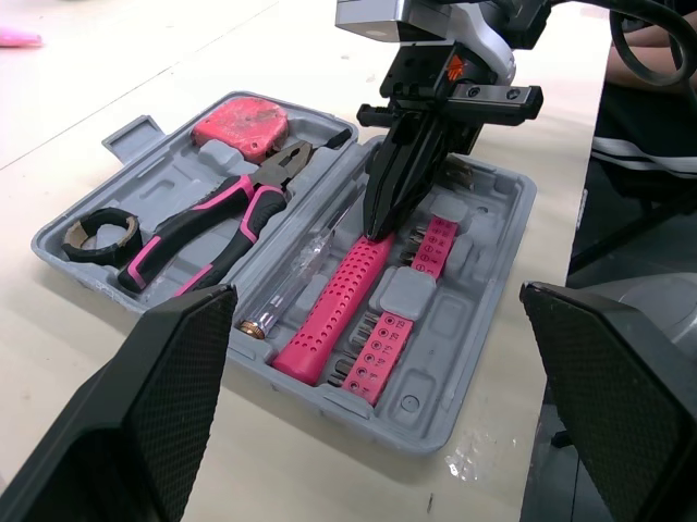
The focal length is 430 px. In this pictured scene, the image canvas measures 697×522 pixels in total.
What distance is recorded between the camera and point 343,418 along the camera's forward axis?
6.92 inches

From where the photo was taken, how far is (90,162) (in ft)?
1.056

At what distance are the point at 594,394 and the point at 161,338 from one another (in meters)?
0.074

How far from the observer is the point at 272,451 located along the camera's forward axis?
18.4 centimetres

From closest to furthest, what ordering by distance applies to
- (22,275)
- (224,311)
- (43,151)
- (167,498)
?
(167,498) < (224,311) < (22,275) < (43,151)

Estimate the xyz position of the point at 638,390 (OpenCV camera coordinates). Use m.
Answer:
(0.043, 0.019, 0.063)

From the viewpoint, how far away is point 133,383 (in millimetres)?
60

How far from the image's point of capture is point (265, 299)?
8.78 inches

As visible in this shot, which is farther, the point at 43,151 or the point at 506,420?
the point at 43,151

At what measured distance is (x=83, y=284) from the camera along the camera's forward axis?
9.01 inches

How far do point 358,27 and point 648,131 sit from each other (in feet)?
2.800

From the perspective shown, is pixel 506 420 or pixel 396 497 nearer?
pixel 396 497

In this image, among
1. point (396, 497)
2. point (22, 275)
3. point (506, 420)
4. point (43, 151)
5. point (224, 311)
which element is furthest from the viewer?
point (43, 151)

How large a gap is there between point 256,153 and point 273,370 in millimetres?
169

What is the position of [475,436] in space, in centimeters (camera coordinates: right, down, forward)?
(5.7, 7.8, 19.2)

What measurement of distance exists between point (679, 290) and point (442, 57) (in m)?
0.316

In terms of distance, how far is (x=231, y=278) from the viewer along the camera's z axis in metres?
0.226

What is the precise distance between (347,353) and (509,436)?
8.2 cm

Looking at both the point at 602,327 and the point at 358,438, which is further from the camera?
the point at 358,438

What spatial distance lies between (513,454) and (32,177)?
1.179 feet

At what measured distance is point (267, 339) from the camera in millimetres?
219

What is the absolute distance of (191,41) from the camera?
0.465 metres

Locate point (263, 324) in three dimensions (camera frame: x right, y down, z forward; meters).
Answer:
(-0.042, 0.031, 0.213)
